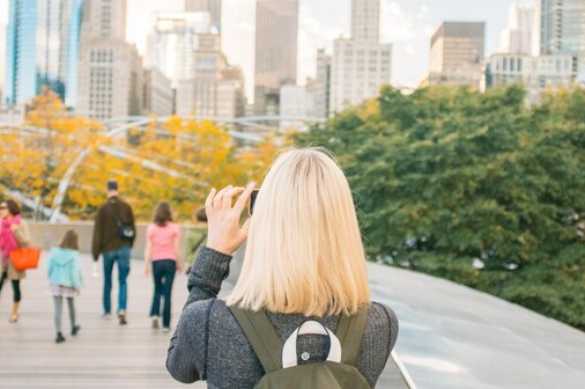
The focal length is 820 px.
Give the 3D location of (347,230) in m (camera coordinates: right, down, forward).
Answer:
(0.13, 0.08, 1.87)

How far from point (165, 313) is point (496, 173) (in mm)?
13169

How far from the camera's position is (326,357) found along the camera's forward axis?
1.77 metres

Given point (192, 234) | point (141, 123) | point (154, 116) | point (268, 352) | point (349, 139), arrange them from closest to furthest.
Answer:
1. point (268, 352)
2. point (192, 234)
3. point (349, 139)
4. point (154, 116)
5. point (141, 123)

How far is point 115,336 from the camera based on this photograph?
881 centimetres

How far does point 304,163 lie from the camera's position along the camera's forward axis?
1.90 meters

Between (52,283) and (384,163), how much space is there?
48.0ft

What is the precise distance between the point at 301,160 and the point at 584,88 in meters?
26.8

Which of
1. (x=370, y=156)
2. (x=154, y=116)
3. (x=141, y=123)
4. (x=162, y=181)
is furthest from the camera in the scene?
(x=141, y=123)

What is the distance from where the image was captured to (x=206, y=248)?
6.62ft

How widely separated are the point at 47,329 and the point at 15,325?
0.46 m

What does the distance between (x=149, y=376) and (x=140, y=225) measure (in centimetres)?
1590

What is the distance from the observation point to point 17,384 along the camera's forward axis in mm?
6275

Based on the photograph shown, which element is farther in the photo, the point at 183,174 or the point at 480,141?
the point at 183,174

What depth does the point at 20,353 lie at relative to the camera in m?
7.56

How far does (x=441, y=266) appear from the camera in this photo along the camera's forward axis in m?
20.5

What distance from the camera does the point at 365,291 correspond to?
6.24 ft

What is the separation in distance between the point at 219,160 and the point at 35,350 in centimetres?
3225

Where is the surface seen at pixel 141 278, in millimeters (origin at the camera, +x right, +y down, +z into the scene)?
(-3060, 1700, 16479)

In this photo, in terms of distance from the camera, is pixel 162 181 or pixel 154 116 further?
pixel 154 116

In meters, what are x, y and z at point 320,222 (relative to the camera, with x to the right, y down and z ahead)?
(0.06, 0.06, 1.85)

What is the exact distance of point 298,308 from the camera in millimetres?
1790

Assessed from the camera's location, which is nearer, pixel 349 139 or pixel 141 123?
pixel 349 139
